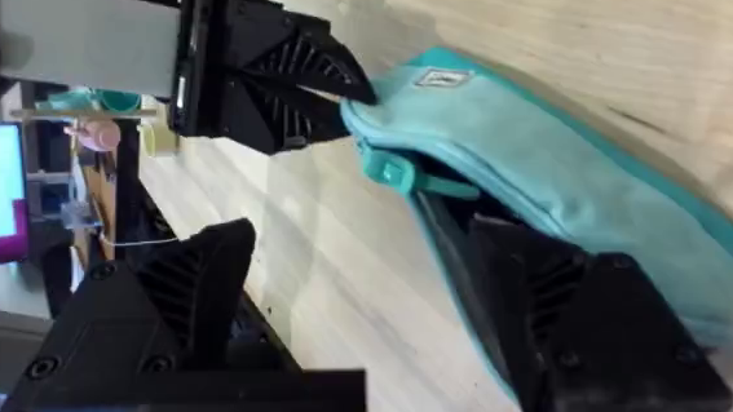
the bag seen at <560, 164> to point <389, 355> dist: 263 millimetres
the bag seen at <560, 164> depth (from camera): 204 millimetres
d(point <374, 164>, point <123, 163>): 1270 millimetres
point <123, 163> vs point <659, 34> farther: point <123, 163>
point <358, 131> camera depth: 254 millimetres
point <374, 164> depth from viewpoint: 241 millimetres
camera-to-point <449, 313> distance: 353 millimetres
